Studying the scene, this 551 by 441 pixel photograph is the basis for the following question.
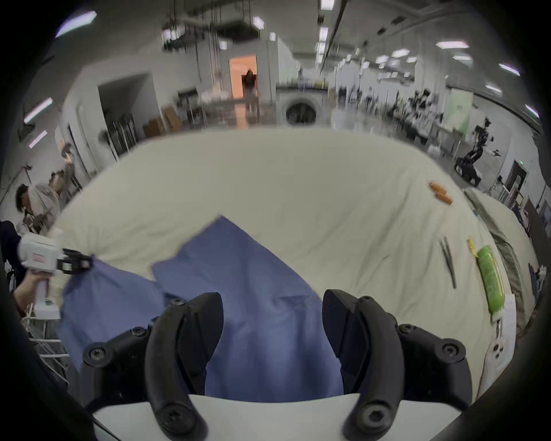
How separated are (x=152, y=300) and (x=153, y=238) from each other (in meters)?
0.138

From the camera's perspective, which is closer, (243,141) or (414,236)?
(414,236)

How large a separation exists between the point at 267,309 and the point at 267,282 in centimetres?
3.5

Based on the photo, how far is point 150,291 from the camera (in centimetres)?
18.7

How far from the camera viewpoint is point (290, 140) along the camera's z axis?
0.603m

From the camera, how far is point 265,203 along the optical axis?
0.325 meters

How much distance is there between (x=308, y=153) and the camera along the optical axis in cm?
49.9

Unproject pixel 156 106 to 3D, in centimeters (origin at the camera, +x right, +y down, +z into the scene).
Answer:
(-378.4, -362.2, 338.3)

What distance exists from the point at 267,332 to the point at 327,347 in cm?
6.8

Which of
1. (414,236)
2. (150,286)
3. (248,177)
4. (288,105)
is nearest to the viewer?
(150,286)

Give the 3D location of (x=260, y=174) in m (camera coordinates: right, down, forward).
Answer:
(-0.040, -0.119, 0.408)

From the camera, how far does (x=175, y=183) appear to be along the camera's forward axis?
0.411 meters

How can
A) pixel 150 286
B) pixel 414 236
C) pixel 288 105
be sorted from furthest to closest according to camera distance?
1. pixel 288 105
2. pixel 414 236
3. pixel 150 286

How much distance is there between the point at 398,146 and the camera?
62.8 cm

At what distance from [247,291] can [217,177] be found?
32.7cm

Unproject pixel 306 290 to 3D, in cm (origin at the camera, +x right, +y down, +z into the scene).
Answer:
(3.8, 8.6, 18.7)

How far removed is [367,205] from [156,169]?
714 mm

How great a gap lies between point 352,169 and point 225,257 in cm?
40.1

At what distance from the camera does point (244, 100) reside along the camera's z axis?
152.0cm

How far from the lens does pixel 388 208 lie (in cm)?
29.9

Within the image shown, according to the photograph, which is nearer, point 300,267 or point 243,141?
point 300,267

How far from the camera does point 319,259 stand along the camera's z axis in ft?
0.751
